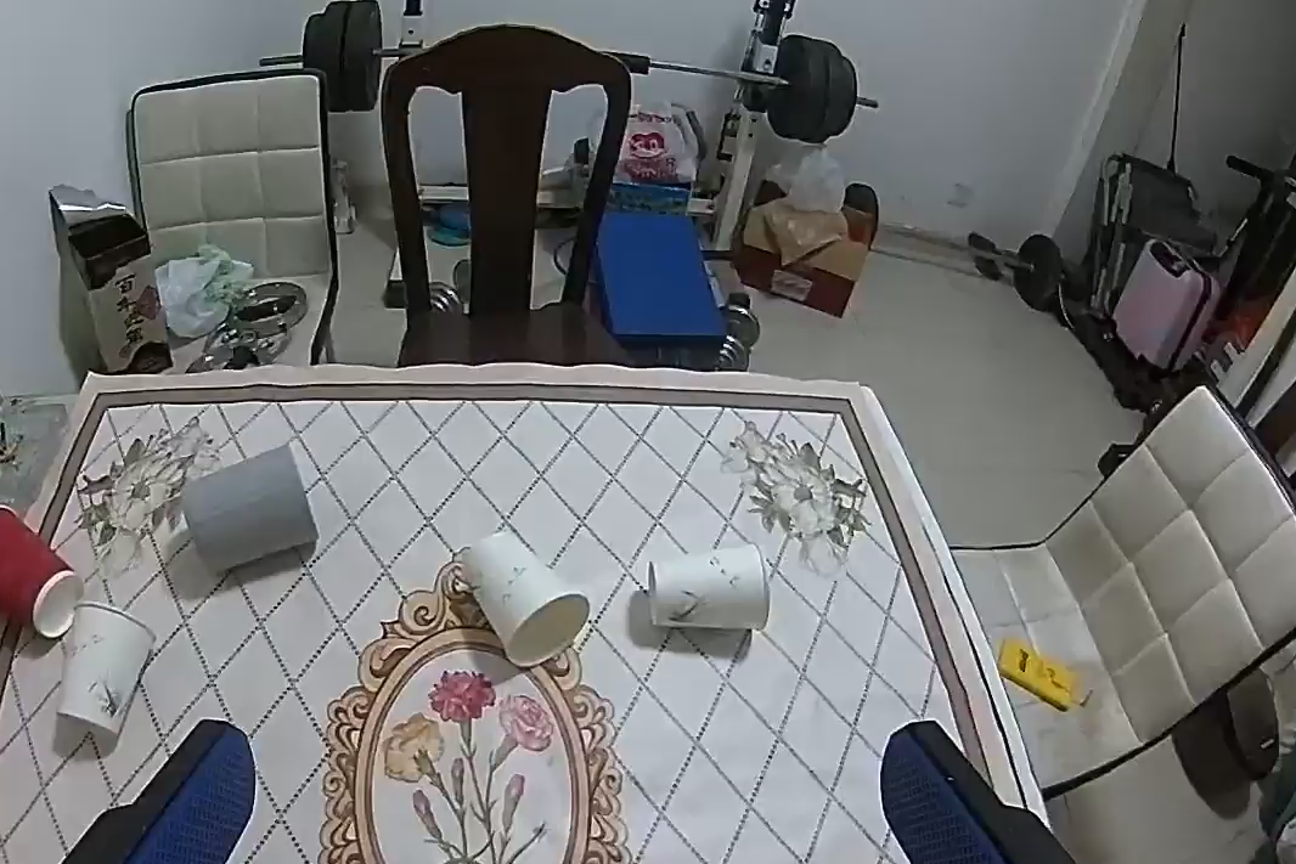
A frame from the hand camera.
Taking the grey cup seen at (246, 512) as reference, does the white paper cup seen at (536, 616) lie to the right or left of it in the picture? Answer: right
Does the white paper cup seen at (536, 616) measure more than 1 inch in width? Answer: yes
